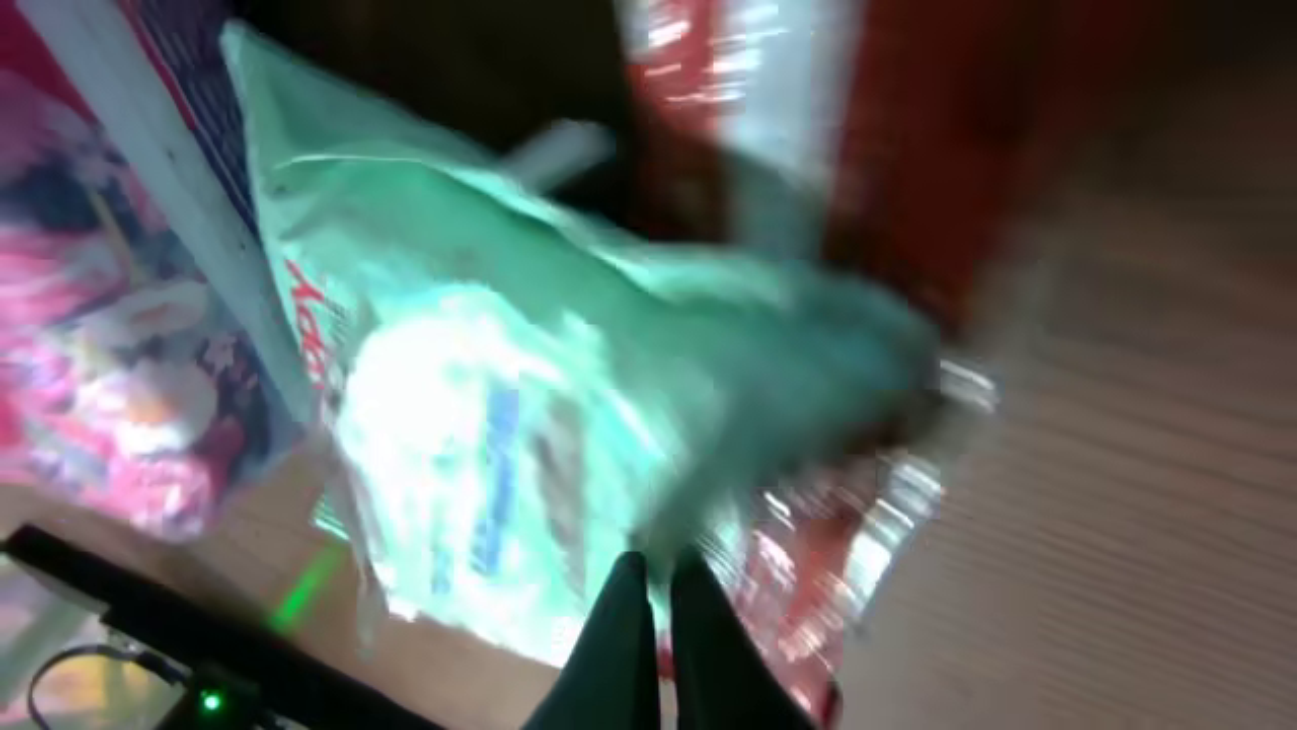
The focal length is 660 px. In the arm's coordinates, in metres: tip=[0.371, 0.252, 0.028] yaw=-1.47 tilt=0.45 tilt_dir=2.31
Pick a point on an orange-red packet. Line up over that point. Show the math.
Orange-red packet: pixel (811, 142)
Going straight down, the gripper lands at: (714, 436)
Error right in the image ≈ 0.009 m
Error up in the image ≈ 0.058 m
Image right, in the arm's axes = (cos(yaw), sin(yaw)) = (cos(-1.47), sin(-1.47)) = (0.101, -0.995)
Image up, in the arm's axes = (-sin(yaw), cos(yaw)) = (0.995, 0.101)
Move = error right * image right + error up * image up = 0.009 * (0.101, -0.995) + 0.058 * (0.995, 0.101) = (0.059, -0.003) m
Target = tip + move = (0.371, 0.252) + (0.059, -0.003) = (0.430, 0.249) m
Distance to move = sqrt(0.059^2 + (-0.003)^2) = 0.059 m
Lined up before moving (within 0.02 m)? 0.059 >= 0.02, so no
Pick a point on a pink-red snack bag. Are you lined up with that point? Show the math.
Pink-red snack bag: pixel (102, 366)
Going straight down, the gripper lands at: (714, 436)
Error right in the image ≈ -0.061 m
Error up in the image ≈ 0.039 m
Image right, in the arm's axes = (cos(yaw), sin(yaw)) = (cos(-1.47), sin(-1.47)) = (0.101, -0.995)
Image up, in the arm's axes = (-sin(yaw), cos(yaw)) = (0.995, 0.101)
Move = error right * image right + error up * image up = -0.061 * (0.101, -0.995) + 0.039 * (0.995, 0.101) = (0.033, 0.065) m
Target = tip + move = (0.371, 0.252) + (0.033, 0.065) = (0.404, 0.317) m
Distance to move = sqrt(0.033^2 + 0.065^2) = 0.073 m
Lined up (within 0.02 m)? 0.073 >= 0.02, so no
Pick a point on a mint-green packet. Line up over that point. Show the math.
Mint-green packet: pixel (527, 386)
Going straight down, the gripper lands at: (714, 436)
Error right in the image ≈ -0.017 m
Error up in the image ≈ 0.033 m
Image right, in the arm's axes = (cos(yaw), sin(yaw)) = (cos(-1.47), sin(-1.47)) = (0.101, -0.995)
Image up, in the arm's axes = (-sin(yaw), cos(yaw)) = (0.995, 0.101)
Move = error right * image right + error up * image up = -0.017 * (0.101, -0.995) + 0.033 * (0.995, 0.101) = (0.031, 0.020) m
Target = tip + move = (0.371, 0.252) + (0.031, 0.020) = (0.402, 0.272) m
Distance to move = sqrt(0.031^2 + 0.020^2) = 0.037 m
Lined up before moving (within 0.02 m)? 0.037 >= 0.02, so no
